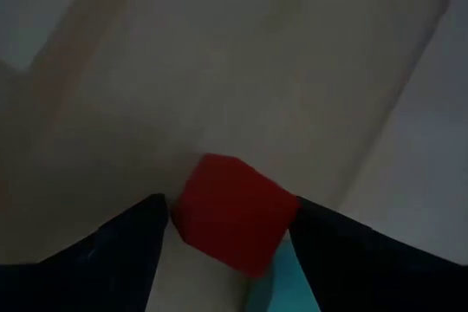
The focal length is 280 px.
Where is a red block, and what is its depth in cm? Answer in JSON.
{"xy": [235, 211], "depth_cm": 8.7}
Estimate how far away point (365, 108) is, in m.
0.131
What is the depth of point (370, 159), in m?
0.133
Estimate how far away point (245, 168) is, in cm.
9.6
